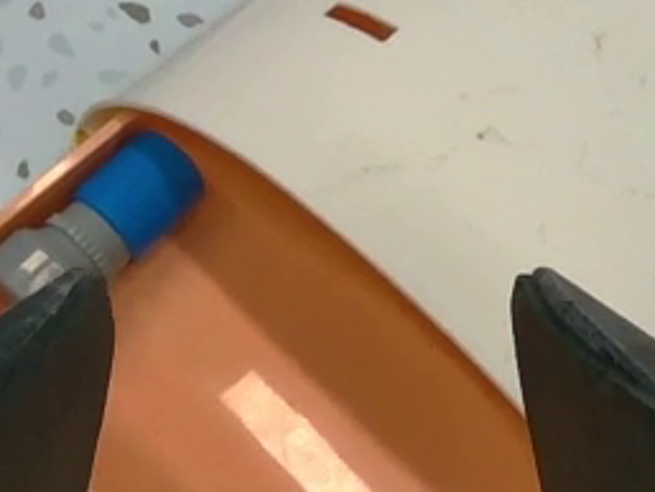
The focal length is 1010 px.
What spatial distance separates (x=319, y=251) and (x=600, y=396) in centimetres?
20.5

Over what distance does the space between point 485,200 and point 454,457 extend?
8.9cm

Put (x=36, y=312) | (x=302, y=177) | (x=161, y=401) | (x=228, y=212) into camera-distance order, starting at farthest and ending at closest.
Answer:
(x=228, y=212), (x=161, y=401), (x=302, y=177), (x=36, y=312)

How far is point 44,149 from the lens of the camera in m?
0.500

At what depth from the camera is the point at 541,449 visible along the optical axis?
138 mm

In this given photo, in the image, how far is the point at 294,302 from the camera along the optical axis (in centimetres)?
30.6

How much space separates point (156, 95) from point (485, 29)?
0.092m

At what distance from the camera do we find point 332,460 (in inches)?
11.54

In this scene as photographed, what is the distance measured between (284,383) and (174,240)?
0.054 meters

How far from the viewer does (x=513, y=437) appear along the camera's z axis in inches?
11.86

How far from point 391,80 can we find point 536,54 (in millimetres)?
41

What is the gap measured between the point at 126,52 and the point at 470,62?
0.304 m

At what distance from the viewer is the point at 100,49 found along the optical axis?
525 mm

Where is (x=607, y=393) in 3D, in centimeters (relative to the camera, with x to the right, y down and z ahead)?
(2.9, 1.5, 10.7)

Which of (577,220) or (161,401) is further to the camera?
(161,401)

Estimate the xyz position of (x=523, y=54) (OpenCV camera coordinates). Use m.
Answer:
(0.053, -0.052, 0.267)

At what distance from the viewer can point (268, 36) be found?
277 millimetres

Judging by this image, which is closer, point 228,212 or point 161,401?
point 161,401

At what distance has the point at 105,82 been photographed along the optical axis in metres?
0.518

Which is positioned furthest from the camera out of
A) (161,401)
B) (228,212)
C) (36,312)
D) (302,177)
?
(228,212)

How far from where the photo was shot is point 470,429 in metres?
0.301

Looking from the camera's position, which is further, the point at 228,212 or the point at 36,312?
the point at 228,212

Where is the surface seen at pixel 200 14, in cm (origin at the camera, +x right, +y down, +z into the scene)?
(-7.0, -12.7, 54.3)
